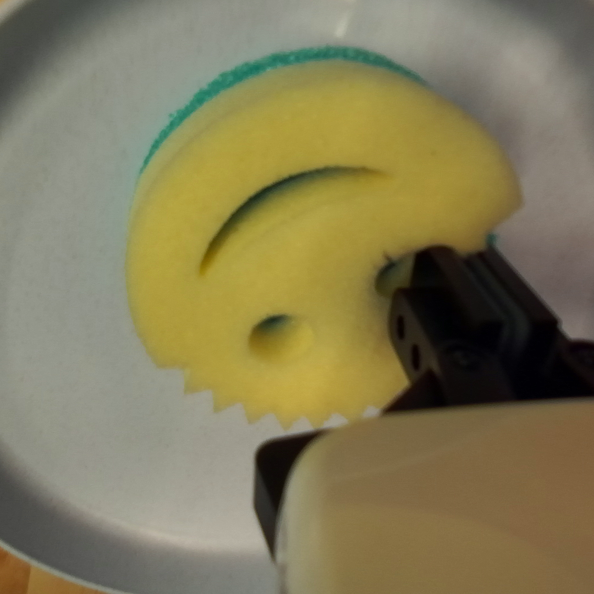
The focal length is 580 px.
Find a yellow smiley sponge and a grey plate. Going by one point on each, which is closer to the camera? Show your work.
Yellow smiley sponge: at (322, 172), depth ≈ 14.0 cm
Grey plate: at (87, 462), depth ≈ 22.6 cm
Depths: 14.0 < 22.6
Answer: yellow smiley sponge
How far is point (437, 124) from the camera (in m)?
0.129
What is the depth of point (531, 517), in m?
0.064
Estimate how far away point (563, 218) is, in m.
0.185
